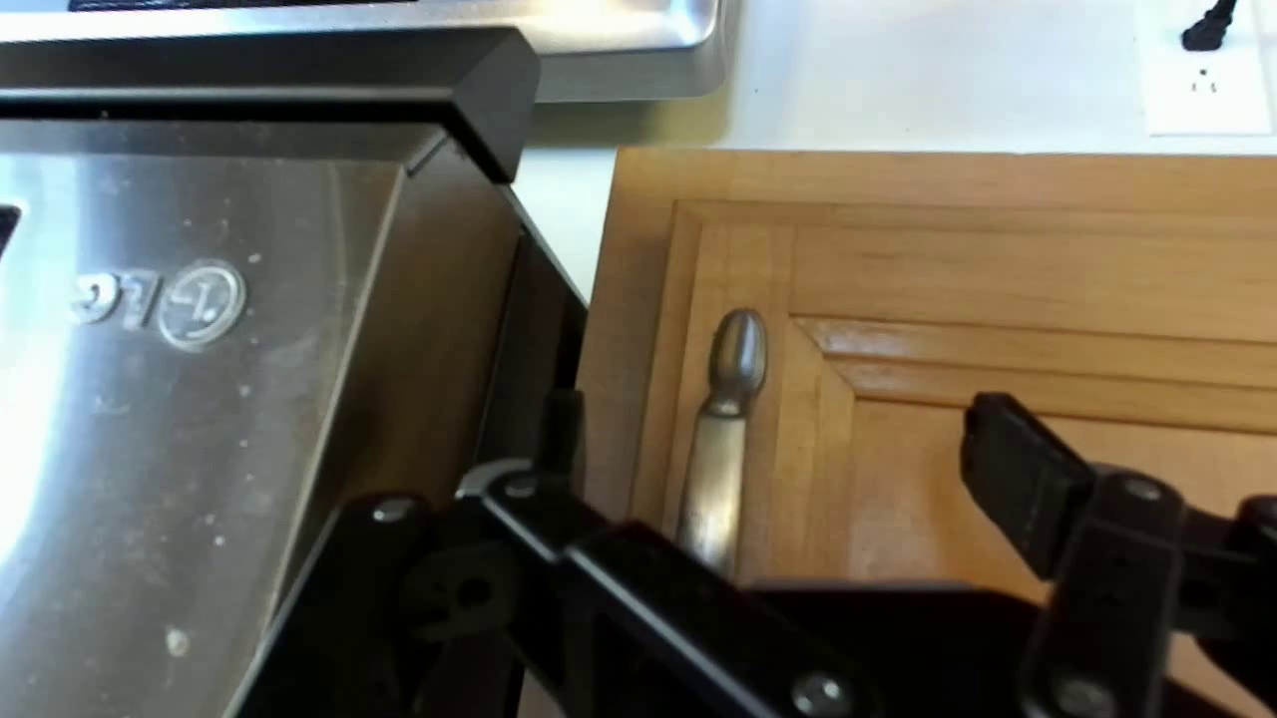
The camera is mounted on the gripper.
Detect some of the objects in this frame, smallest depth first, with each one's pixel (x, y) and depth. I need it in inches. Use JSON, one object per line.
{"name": "stainless steel appliance", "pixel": [250, 285], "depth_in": 5.5}
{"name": "wooden cabinet door", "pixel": [1129, 304], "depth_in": 7.2}
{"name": "white electrical outlet", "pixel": [1223, 91], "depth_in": 21.1}
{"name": "black power plug", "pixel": [1207, 34], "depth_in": 21.4}

